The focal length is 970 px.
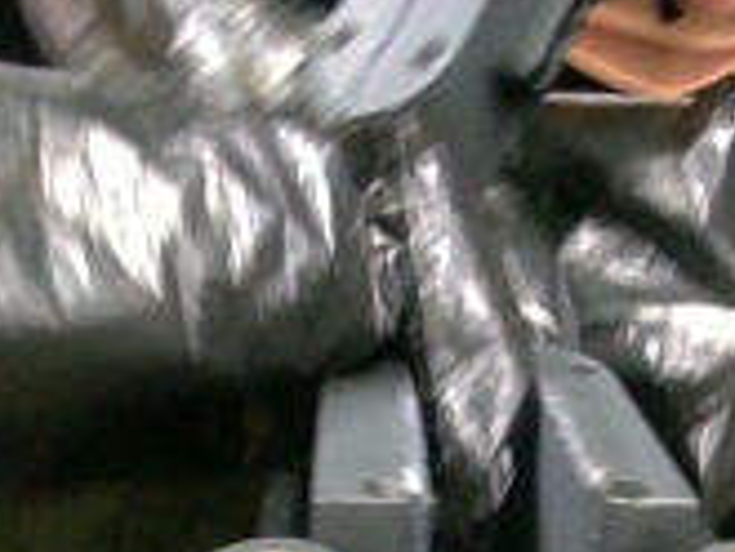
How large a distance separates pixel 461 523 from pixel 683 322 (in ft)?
0.189

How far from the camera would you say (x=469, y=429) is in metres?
0.092

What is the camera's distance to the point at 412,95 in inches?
3.72

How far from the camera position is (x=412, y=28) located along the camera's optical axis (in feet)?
0.355

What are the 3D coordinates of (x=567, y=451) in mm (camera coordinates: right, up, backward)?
(17, -15, -82)

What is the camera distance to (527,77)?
0.116 meters

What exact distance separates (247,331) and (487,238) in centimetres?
2.6

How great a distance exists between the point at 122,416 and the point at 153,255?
0.016 metres

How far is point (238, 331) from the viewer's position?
87mm

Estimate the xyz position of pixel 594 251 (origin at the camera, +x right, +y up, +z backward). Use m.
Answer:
(0.033, 0.003, -0.139)

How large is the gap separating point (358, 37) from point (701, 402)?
0.228 ft

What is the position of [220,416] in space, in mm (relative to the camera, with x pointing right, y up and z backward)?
(-14, -14, -94)

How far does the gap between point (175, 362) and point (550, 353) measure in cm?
3.9

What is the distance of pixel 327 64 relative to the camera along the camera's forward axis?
0.327 ft

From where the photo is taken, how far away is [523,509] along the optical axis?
9.2cm

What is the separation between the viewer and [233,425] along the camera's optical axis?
0.096m

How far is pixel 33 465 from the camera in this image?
0.090 metres
